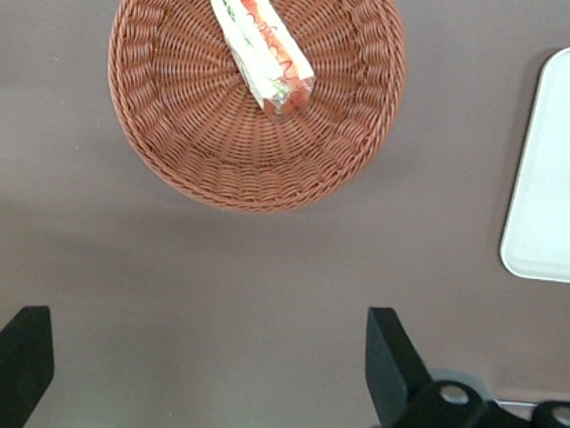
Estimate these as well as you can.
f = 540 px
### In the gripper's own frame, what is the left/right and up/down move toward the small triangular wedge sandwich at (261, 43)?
The sideways and vertical offset from the gripper's axis to the small triangular wedge sandwich at (261, 43) is 2.1 centimetres to the right and 8.8 centimetres up.

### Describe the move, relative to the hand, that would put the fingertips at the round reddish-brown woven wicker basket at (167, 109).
I'd say 7.9 centimetres to the left, 1.9 centimetres up and 42.7 centimetres forward.

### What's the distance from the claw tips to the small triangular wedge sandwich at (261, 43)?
Estimated at 34.6 centimetres.

